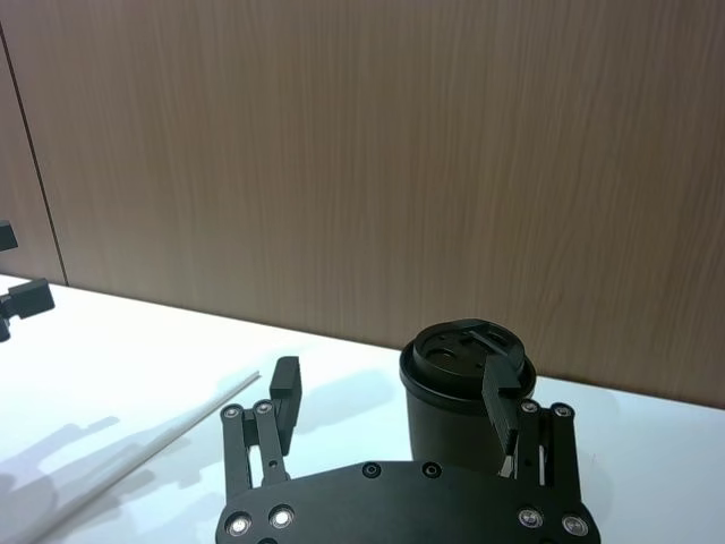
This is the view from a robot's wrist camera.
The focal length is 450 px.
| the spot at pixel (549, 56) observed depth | 35.0 centimeters |
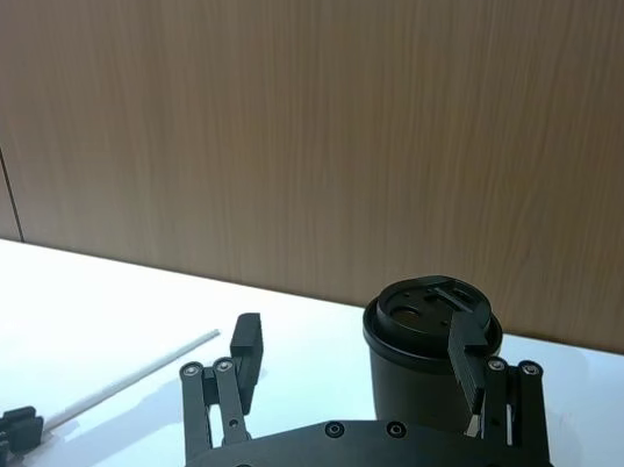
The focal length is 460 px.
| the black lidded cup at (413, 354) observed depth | 26.3 centimeters |
